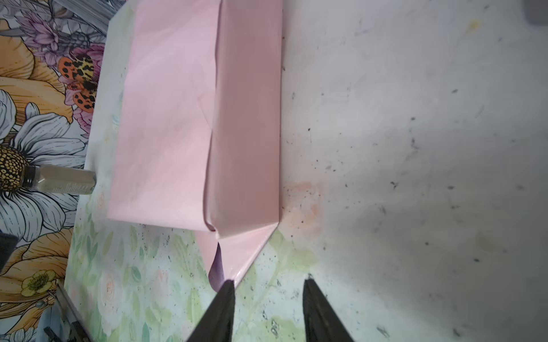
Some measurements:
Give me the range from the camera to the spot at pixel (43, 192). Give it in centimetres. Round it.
40 cm.
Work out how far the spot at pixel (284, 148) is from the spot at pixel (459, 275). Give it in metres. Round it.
0.13 m.
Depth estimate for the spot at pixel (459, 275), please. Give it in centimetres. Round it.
10 cm.
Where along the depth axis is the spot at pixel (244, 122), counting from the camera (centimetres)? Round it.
13 cm.
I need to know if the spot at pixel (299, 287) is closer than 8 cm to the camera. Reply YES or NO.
NO.
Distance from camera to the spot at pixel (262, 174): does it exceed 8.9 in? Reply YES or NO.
NO.
